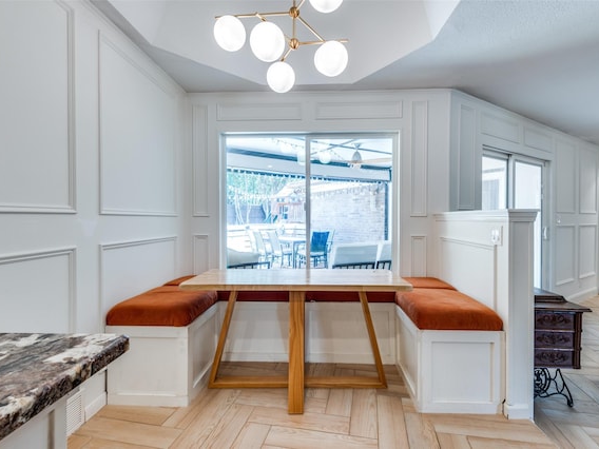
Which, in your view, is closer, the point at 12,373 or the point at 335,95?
the point at 12,373

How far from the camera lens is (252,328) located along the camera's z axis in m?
2.71

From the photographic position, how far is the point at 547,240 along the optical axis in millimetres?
4274

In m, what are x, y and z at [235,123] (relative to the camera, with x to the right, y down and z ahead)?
(-0.60, -0.95, 3.01)

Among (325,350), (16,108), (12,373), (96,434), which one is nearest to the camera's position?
(12,373)

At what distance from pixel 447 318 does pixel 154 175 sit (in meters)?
2.32

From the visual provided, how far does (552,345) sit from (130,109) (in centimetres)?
313

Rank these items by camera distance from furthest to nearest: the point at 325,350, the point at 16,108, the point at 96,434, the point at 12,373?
the point at 325,350 → the point at 96,434 → the point at 16,108 → the point at 12,373

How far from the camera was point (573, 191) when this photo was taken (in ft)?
14.9

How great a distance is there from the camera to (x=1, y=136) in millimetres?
1335

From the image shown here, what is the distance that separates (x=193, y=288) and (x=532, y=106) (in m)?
3.80

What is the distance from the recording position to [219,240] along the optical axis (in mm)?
3045

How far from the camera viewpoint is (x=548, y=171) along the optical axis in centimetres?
424

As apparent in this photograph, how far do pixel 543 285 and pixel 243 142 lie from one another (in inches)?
166

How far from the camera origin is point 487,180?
351 cm

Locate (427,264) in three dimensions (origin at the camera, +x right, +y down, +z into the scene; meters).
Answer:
(1.19, 0.37, 3.00)

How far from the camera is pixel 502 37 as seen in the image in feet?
7.12

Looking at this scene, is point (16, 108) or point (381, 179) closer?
point (16, 108)

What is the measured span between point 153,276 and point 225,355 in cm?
90

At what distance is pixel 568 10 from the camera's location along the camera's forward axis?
190cm

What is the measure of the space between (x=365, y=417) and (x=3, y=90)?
8.05ft

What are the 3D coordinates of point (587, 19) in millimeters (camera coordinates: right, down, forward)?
(1751, -1247, 1988)
